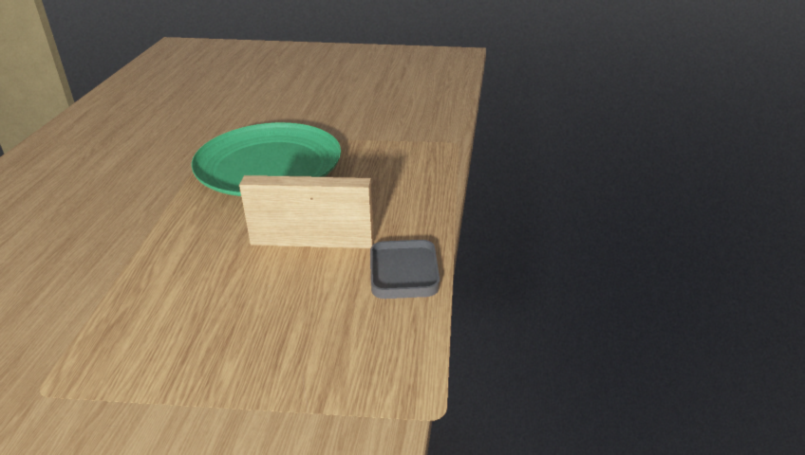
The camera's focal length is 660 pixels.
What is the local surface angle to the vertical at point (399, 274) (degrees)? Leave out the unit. 90
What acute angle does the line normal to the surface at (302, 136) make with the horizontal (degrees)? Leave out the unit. 69
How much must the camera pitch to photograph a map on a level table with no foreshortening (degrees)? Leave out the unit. 56
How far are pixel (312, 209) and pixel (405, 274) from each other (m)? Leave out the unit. 0.153
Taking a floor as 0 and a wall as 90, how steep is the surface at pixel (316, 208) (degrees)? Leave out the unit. 90
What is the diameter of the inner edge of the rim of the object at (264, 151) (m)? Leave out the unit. 0.242
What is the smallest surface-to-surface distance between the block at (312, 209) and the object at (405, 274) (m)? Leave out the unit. 0.009
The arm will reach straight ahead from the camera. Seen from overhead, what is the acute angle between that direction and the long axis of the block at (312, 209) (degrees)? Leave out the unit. 85
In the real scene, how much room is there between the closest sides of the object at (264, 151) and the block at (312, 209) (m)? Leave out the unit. 0.078
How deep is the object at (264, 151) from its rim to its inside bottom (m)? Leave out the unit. 0.021
